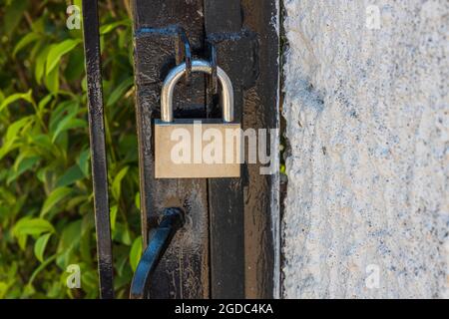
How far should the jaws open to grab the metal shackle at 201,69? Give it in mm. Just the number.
50
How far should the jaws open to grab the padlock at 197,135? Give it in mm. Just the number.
60
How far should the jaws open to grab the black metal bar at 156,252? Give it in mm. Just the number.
12
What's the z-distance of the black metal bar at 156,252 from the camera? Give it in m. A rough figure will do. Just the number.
0.62
